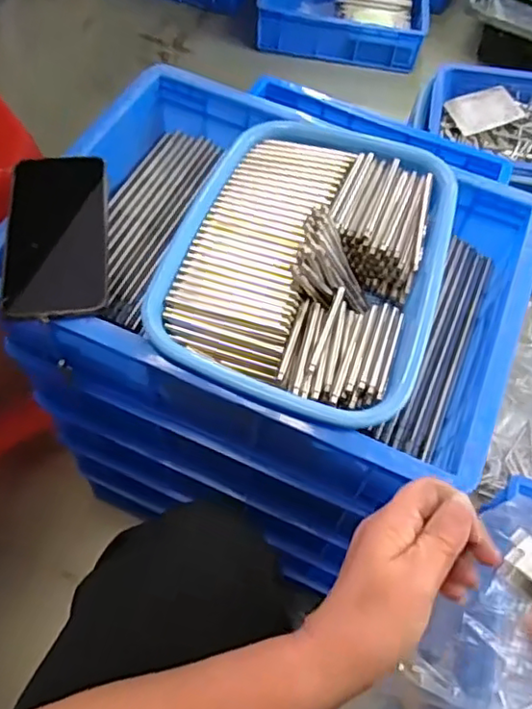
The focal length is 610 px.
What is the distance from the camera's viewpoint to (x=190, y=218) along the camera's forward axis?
50.1 cm

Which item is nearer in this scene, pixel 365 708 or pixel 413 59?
pixel 365 708

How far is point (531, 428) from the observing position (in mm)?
969

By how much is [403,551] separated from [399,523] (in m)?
0.016

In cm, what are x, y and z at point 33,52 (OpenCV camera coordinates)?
(-62.1, -80.6, 159.9)

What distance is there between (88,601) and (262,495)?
20.4cm

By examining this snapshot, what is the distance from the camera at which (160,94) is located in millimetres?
604

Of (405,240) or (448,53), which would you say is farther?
(448,53)

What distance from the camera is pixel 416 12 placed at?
4.741 ft

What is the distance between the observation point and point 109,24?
5.053 feet

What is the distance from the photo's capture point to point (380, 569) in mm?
331

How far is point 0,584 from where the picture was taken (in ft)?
2.697

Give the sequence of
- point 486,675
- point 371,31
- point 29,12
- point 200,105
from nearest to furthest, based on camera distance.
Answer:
point 200,105 → point 486,675 → point 371,31 → point 29,12

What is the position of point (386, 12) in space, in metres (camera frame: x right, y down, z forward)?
(0.300, -0.857, 1.499)

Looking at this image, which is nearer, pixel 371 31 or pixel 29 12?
pixel 371 31

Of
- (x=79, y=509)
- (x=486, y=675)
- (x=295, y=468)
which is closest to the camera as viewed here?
(x=295, y=468)

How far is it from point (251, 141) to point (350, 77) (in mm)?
1119

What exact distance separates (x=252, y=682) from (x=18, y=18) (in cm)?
177.9

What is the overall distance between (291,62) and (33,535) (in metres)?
1.232

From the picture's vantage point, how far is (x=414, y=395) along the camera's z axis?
1.651ft

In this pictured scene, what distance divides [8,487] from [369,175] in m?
0.629

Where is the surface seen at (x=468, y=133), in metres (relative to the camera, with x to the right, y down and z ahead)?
(0.339, -0.370, 1.005)

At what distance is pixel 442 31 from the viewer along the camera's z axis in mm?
1528
